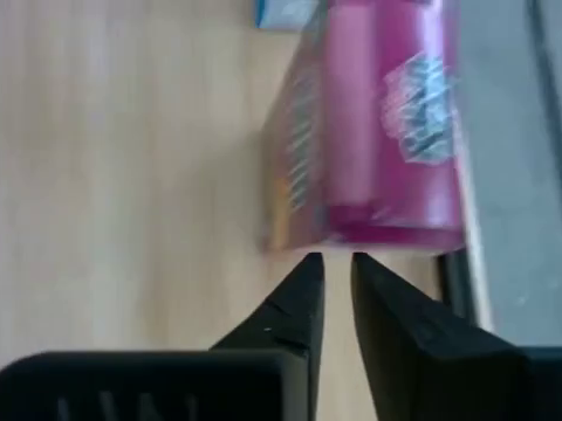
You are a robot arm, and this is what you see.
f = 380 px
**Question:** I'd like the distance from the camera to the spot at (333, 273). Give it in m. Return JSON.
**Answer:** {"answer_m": 0.220}

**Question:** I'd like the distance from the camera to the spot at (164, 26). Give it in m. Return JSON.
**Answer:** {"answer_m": 0.221}

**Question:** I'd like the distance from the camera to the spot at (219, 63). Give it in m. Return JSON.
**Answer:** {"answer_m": 0.224}

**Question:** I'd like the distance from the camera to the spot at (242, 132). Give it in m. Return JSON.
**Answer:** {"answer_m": 0.221}

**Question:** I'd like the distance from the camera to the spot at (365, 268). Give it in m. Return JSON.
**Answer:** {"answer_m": 0.091}

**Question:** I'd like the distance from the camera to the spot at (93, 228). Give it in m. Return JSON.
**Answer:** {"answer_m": 0.201}

